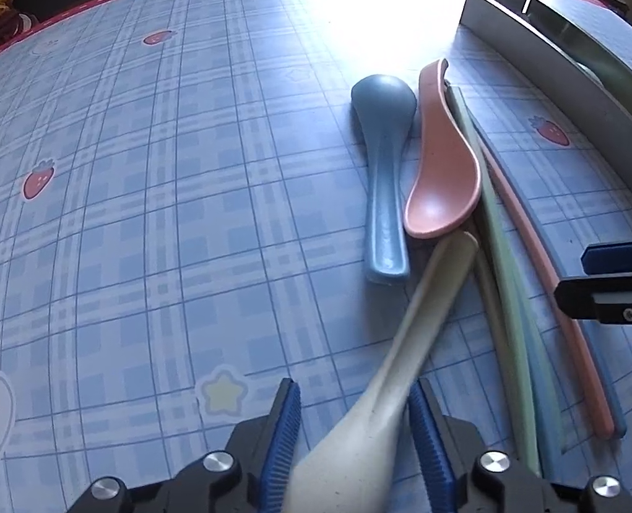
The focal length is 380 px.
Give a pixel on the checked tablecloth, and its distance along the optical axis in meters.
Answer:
(105, 273), 0.153 meters

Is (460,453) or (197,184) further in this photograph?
(197,184)

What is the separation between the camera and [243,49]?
0.246 m

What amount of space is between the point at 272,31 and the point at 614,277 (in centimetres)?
27.9

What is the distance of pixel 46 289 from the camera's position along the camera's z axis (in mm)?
150

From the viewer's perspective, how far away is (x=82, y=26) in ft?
1.026

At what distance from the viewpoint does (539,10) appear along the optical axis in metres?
0.270

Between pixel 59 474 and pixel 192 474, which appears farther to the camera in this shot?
pixel 59 474

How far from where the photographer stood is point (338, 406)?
4.97 inches

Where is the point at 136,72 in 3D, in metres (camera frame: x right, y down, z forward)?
(-0.135, -0.139, 0.238)

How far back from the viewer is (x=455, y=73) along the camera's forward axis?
0.772ft

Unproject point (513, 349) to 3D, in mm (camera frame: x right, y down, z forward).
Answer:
(72, 33, 124)

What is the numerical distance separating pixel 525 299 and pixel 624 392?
0.071m

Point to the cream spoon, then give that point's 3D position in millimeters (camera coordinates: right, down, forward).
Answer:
(354, 458), at (11, 62, 105)

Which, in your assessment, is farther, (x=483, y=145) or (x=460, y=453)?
(x=483, y=145)

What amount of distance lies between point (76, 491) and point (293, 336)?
11.0 cm

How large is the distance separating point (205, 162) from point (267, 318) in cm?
9.2

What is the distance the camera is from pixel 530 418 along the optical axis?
0.366 ft

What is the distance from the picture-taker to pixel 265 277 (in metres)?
0.152
